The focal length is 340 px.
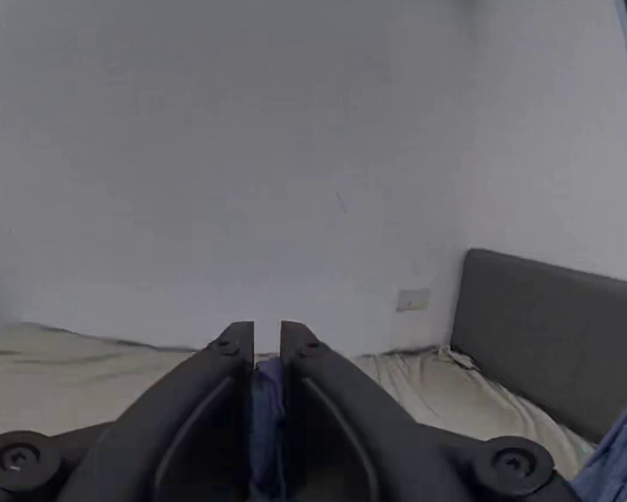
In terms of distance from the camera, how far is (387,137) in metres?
1.338

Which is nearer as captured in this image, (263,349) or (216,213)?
(216,213)

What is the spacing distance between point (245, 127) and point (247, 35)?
378 mm

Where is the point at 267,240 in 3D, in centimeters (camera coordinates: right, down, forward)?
(-17.6, -3.8, 128.7)

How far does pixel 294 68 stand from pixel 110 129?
2.496 ft

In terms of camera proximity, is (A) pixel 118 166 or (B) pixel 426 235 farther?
(B) pixel 426 235

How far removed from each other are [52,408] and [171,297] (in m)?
0.624

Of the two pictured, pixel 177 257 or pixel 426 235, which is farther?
pixel 426 235

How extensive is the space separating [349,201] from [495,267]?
26.95 inches

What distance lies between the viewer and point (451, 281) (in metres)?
1.560

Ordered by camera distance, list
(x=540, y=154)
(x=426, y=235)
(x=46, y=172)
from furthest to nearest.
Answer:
(x=426, y=235)
(x=540, y=154)
(x=46, y=172)

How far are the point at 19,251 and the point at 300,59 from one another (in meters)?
1.408

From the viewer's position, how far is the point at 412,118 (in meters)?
1.352

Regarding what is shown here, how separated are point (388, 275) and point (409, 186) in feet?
1.273

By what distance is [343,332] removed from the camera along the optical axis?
57.28 inches

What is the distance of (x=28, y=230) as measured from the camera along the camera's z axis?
1025mm

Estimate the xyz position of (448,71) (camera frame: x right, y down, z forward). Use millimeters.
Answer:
(665, -803, 1363)

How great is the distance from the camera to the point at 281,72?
1172mm

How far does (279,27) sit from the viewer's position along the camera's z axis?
1.129 meters

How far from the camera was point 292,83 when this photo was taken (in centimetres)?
119.2

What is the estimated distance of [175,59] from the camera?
3.455 feet

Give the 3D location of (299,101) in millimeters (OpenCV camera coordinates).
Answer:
(-47, -574, 1213)

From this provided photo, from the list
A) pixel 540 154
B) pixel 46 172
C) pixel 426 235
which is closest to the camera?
pixel 46 172
